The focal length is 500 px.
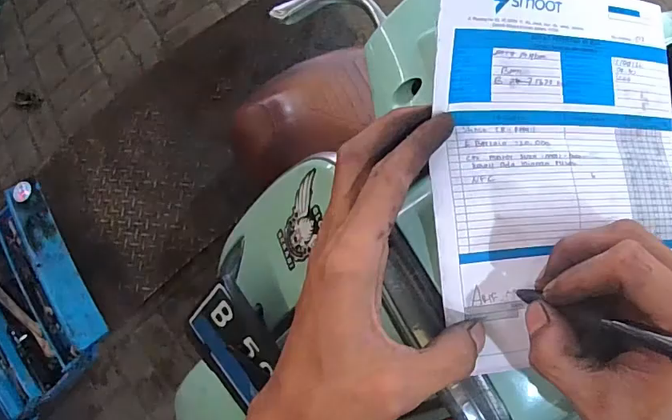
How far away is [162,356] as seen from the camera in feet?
4.393

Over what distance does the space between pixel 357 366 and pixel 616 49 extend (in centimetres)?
22.5

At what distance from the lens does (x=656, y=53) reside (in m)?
0.244

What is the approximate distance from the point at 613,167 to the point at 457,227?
9.7cm

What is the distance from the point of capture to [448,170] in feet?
0.817

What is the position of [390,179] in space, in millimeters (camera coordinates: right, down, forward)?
(24, -14, 224)

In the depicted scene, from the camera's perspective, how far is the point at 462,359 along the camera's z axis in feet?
0.678

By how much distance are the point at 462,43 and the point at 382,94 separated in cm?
12.2

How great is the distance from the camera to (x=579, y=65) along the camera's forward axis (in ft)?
0.808

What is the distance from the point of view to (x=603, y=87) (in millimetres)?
246

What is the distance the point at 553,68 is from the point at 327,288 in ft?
0.556

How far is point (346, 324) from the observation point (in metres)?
0.209

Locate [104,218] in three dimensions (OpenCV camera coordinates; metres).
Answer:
(-0.709, -0.006, 1.392)

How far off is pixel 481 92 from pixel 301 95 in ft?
2.836

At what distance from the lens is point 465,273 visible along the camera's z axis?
24.1cm

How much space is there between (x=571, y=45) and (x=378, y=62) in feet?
0.495

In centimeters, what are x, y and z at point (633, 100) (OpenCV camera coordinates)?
(16.6, -7.1, 24.5)

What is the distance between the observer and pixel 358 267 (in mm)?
213
